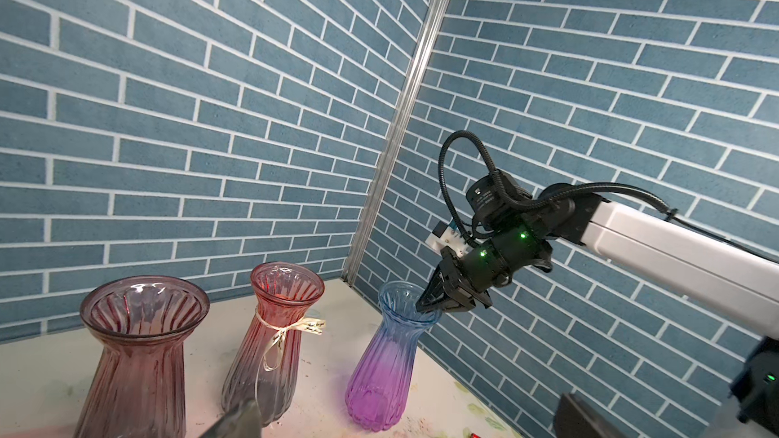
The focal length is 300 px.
Operator: How far forward of the tool tip is the red vase near [141, 314], along the tool axis?
Robot: 0.184 meters
Operator: For alignment with the red vase near [141, 314], is a left correction of the hand required?
Robot: yes
